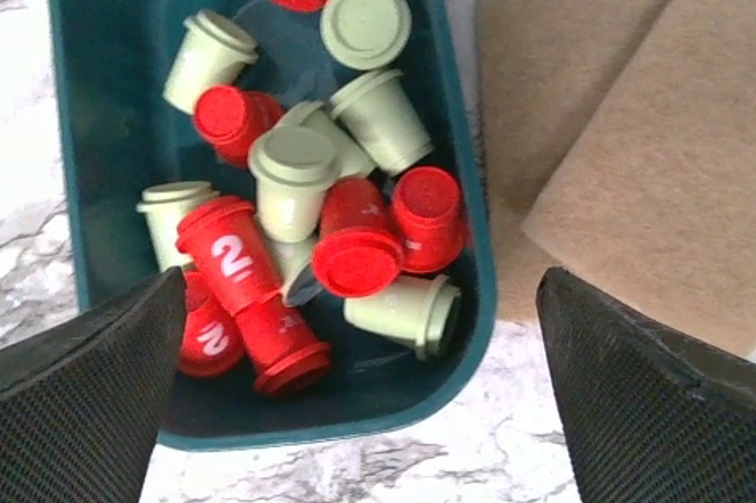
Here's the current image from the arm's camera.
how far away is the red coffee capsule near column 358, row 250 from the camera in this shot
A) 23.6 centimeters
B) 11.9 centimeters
A
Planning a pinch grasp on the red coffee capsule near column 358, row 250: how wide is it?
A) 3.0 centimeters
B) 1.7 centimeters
A
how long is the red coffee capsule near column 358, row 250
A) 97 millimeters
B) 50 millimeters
B
